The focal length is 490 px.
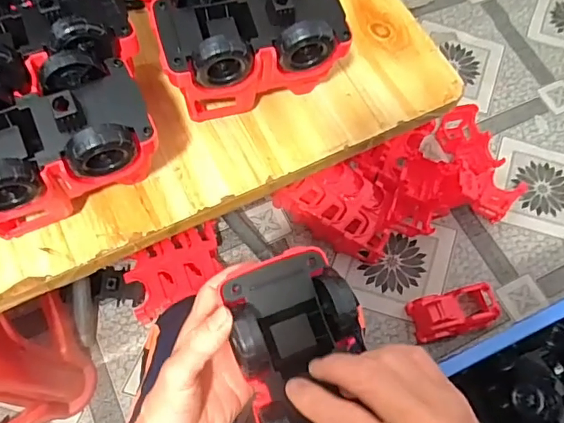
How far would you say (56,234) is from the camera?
40.2 centimetres

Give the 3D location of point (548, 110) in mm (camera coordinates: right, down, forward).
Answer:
(629, -236, 1198)

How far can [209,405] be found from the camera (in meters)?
0.358

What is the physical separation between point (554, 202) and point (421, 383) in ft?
3.235

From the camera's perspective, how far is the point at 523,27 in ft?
4.268

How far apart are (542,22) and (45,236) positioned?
1.358 metres

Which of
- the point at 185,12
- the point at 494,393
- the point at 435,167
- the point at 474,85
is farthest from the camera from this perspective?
the point at 474,85

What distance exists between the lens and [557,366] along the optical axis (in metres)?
0.758

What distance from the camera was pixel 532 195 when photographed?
43.69 inches

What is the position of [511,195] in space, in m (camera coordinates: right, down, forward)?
(0.472, -0.033, 1.039)

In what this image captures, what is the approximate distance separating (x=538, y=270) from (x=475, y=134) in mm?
316

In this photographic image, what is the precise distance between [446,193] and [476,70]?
0.447 metres

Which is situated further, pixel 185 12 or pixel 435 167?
pixel 435 167

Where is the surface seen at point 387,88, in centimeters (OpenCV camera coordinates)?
(10.5, -12.2, 50.0)

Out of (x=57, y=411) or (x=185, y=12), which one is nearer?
(x=185, y=12)

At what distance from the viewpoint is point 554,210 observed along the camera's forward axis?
3.571ft

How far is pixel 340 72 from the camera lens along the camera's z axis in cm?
50.3

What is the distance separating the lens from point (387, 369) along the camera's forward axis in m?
0.275

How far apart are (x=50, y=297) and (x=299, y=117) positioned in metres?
0.567

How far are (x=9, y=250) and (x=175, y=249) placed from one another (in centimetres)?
50.9

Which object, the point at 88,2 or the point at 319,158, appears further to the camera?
the point at 319,158

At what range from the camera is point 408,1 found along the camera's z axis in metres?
1.304

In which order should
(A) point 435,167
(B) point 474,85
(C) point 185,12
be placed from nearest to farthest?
1. (C) point 185,12
2. (A) point 435,167
3. (B) point 474,85
